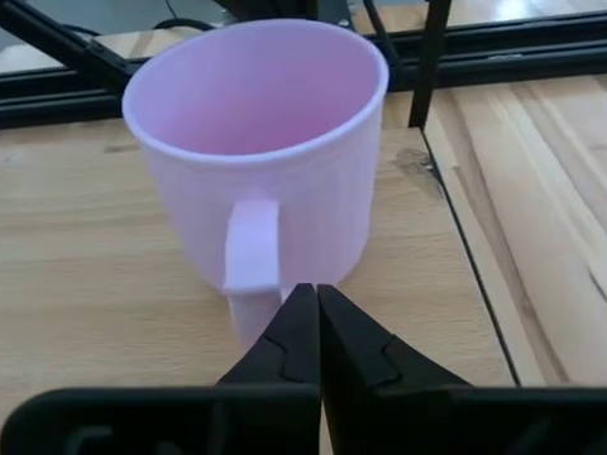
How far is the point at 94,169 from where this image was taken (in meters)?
0.257

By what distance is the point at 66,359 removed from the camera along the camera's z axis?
0.555 feet

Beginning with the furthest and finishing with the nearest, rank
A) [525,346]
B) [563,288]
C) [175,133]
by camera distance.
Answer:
1. [563,288]
2. [525,346]
3. [175,133]

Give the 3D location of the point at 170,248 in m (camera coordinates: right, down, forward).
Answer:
(-0.069, 0.011, 0.208)

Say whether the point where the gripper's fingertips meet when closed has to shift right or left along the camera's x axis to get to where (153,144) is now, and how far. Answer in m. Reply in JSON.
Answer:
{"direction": "left", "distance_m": 0.051}

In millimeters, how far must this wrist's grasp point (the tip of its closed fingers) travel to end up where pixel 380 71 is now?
78

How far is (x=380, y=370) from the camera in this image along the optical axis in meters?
0.063

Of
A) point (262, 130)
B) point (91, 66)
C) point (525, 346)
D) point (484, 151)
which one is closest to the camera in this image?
point (262, 130)

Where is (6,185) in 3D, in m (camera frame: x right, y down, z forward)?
(-0.190, -0.027, 0.252)

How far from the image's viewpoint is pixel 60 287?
0.638 ft

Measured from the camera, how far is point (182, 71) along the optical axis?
0.517 ft

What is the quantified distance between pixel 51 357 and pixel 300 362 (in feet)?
0.510

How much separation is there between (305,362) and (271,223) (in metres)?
0.060

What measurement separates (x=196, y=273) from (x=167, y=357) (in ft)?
0.140

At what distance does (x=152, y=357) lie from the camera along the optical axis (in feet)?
0.552

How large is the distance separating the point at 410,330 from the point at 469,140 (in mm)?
197

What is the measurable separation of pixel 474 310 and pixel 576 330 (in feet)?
0.252

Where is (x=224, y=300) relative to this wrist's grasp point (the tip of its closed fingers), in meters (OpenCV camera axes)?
(-0.041, 0.014, 0.075)

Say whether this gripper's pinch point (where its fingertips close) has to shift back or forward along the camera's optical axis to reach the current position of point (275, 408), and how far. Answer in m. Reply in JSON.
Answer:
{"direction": "back", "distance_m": 0.076}

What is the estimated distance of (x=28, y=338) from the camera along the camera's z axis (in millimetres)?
177

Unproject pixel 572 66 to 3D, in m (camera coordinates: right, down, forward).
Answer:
(0.228, -0.137, 0.359)

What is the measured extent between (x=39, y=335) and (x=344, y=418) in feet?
0.534

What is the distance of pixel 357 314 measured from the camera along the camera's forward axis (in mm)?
86

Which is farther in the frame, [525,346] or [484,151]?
[484,151]

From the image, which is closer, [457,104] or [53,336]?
[53,336]

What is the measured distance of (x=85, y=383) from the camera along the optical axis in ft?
0.531

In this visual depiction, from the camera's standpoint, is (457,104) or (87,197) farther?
(457,104)
